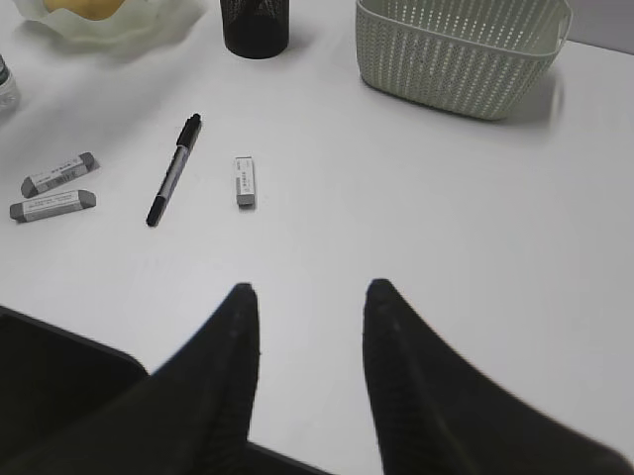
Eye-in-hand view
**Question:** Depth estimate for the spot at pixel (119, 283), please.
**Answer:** That's 36.6 cm.

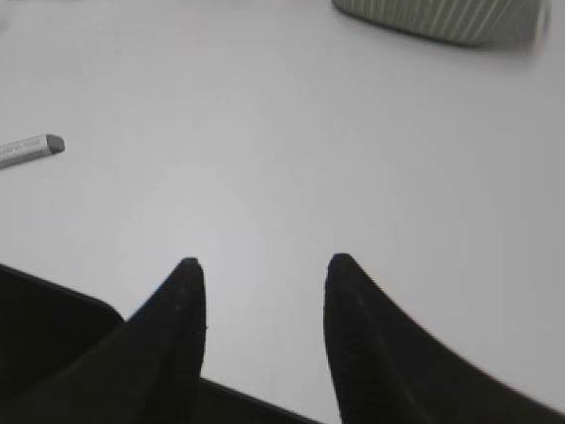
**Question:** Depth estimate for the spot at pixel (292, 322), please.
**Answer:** That's 32.8 cm.

